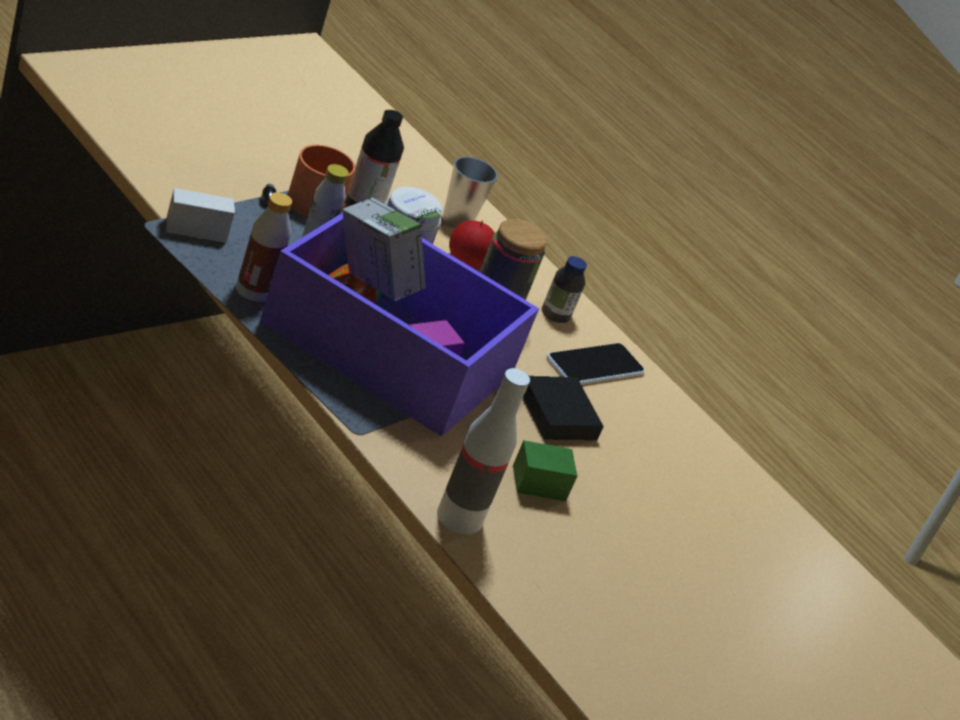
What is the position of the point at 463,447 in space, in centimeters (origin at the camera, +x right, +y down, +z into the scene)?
(-2.0, 10.6, 218.8)

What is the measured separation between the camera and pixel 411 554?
122.87 inches

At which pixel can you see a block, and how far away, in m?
(200,215), 2.533 m

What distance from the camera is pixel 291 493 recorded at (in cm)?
314.9

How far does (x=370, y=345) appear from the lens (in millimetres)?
2370

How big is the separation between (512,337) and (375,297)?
0.21 m

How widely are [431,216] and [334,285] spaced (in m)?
0.24

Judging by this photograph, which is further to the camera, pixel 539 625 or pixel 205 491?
pixel 205 491

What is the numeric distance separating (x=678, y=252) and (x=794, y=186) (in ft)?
1.99

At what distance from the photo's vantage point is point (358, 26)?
4624 millimetres

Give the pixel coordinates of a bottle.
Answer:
(327, 198)

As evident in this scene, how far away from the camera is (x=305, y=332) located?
2415 millimetres

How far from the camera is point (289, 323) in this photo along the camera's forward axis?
7.948 ft

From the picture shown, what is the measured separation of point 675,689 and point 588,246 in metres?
2.08

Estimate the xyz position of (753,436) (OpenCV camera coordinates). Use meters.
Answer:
(0.563, 0.157, 3.724)

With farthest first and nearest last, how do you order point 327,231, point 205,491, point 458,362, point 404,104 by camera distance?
point 404,104
point 205,491
point 327,231
point 458,362

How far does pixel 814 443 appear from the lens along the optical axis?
377.3 cm

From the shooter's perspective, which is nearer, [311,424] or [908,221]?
[311,424]

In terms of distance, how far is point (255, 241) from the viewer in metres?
2.43
